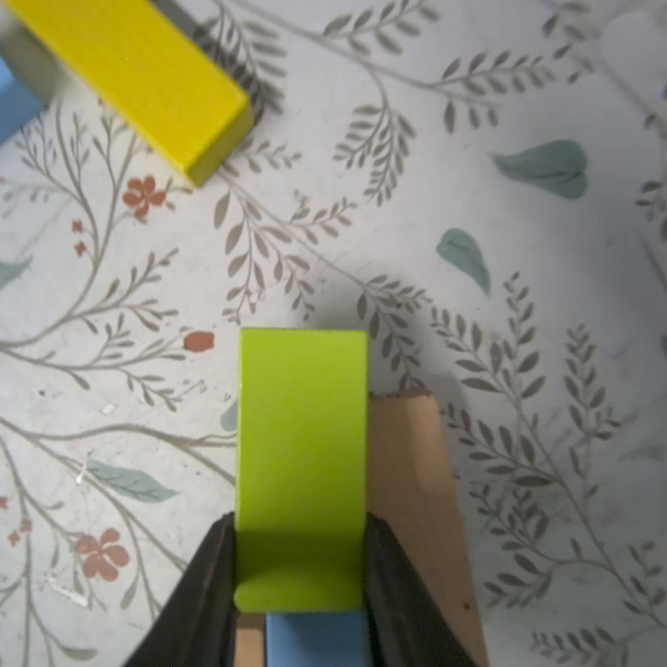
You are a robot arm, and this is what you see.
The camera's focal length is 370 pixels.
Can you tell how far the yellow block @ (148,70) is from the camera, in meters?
It's roughly 0.109m from the lens.
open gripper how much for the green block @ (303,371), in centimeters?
I'd put it at 2.9cm.
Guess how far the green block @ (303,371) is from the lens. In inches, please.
Somewhere near 3.4in.
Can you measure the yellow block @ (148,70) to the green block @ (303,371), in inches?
3.7in
